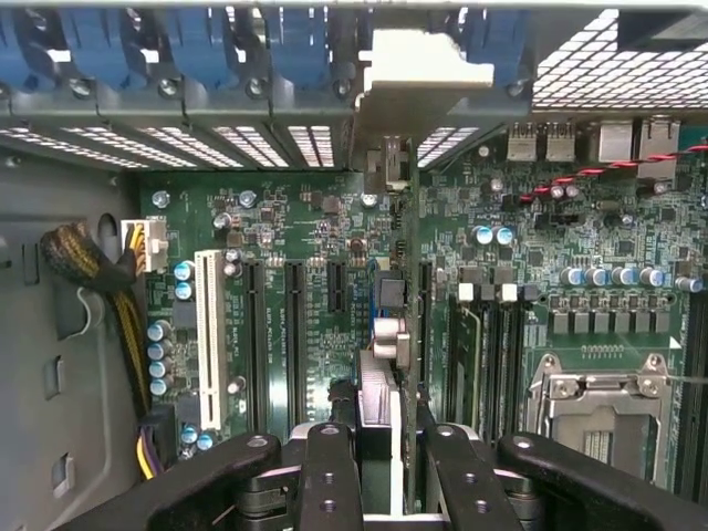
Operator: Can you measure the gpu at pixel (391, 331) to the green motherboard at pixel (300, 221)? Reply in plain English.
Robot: My estimate is 9.9 cm.
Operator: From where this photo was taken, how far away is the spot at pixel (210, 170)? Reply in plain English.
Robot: About 20.6 cm.
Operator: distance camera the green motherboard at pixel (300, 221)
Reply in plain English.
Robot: Depth: 21.1 cm.
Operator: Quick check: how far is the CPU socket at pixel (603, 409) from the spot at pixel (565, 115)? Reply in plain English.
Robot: 14.8 cm or so.
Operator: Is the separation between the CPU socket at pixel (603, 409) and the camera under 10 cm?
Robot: No
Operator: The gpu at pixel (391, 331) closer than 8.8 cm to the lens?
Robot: No
